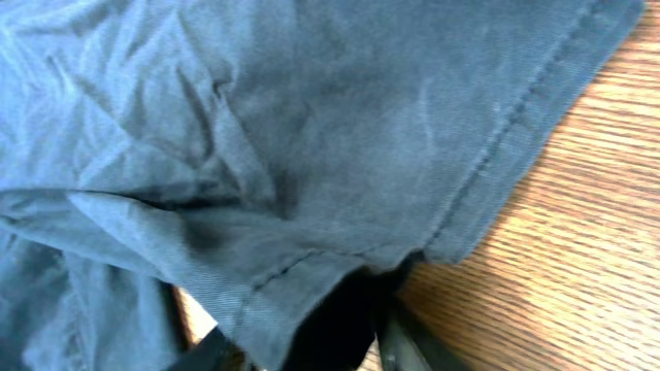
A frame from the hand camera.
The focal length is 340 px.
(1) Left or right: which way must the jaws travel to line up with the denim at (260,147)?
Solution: left
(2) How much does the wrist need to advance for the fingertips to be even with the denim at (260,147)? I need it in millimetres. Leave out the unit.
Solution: 49
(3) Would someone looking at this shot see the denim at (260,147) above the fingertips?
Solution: yes
